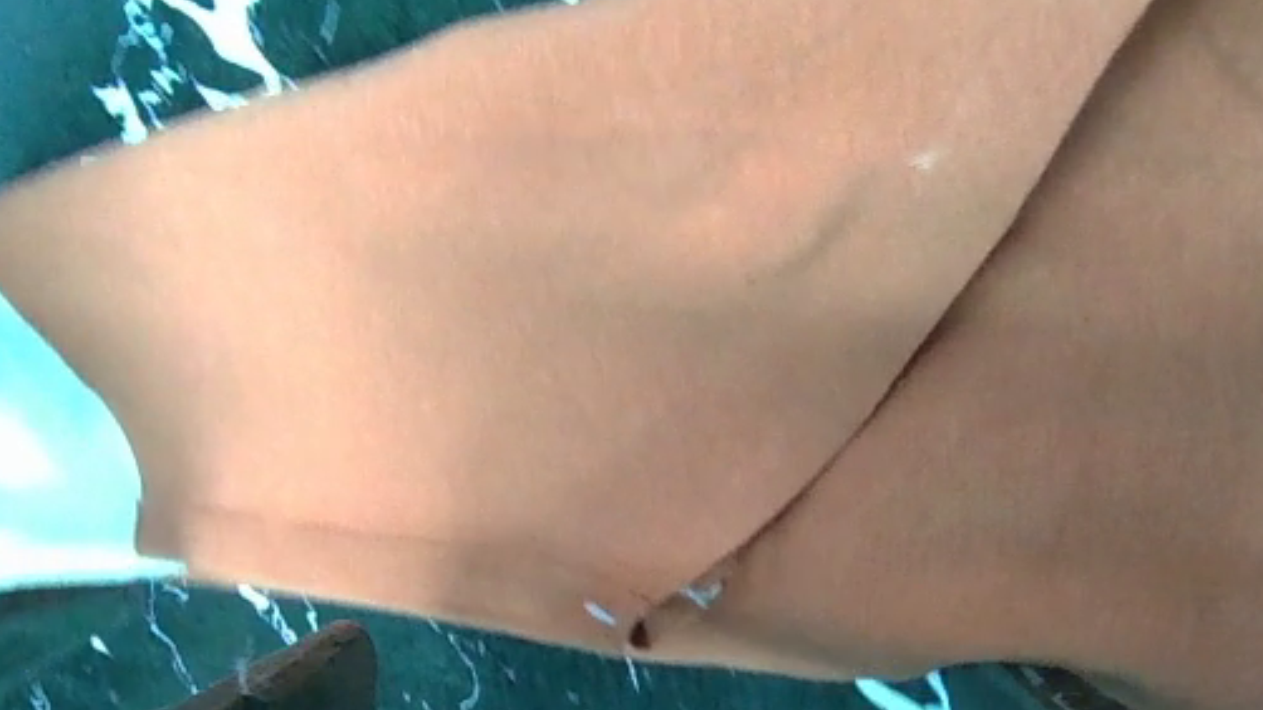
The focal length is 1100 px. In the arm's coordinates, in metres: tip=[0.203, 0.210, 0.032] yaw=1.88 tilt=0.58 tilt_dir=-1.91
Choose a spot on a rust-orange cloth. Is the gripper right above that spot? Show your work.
Rust-orange cloth: pixel (894, 300)
Spot straight below the gripper: (686, 615)
Gap right in the picture ≈ 0.024 m
Gap up in the picture ≈ 0.048 m
Picture right, in the arm's axes = (cos(yaw), sin(yaw)) = (cos(1.88), sin(1.88)) = (-0.304, 0.953)
Picture up, in the arm's axes = (-sin(yaw), cos(yaw)) = (-0.953, -0.304)
Move = gap right * picture right + gap up * picture up = 0.024 * (-0.304, 0.953) + 0.048 * (-0.953, -0.304) = (-0.053, 0.008) m
Goal = tip + move = (0.203, 0.210) + (-0.053, 0.008) = (0.150, 0.218) m
Length of the move = sqrt((-0.053)^2 + 0.008^2) = 0.054 m
Lined up (within 0.02 m)? 0.054 >= 0.02, so no
